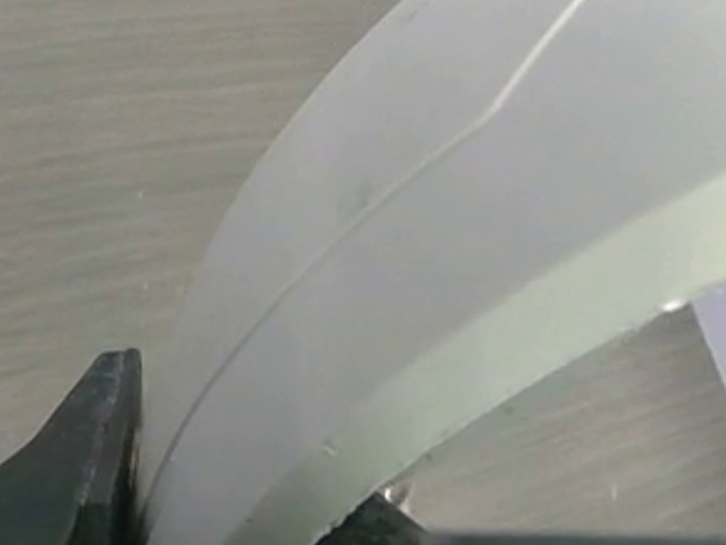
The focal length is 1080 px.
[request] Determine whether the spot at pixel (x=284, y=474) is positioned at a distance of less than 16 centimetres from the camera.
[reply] yes
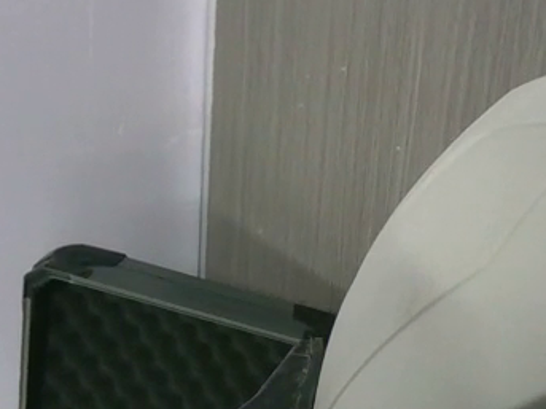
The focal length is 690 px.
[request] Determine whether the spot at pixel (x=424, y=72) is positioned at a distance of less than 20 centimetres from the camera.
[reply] no
